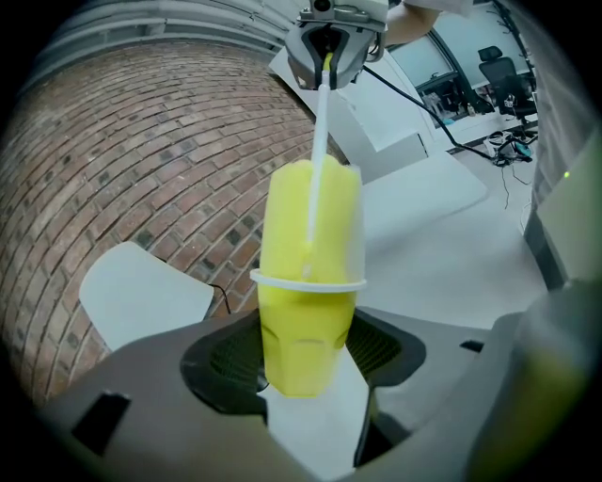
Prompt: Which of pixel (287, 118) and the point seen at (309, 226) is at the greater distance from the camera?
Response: Probably pixel (287, 118).

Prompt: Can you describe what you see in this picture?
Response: In a fisheye view of a room with a brick wall, my gripper is near a yellow object with a white ring around it, while another gripper holds a thin white strip or stick reaching toward it, and an office chair stands in the background.

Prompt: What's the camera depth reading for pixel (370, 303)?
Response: Around 0.237 meters.

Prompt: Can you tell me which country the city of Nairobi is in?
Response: Nairobi is in Kenya.

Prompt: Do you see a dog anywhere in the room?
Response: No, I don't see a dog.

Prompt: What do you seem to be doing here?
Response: I seem to be using two grippers together to handle a yellow object and a thin white piece that reaches to it.

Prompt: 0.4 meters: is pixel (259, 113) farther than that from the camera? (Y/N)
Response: Y

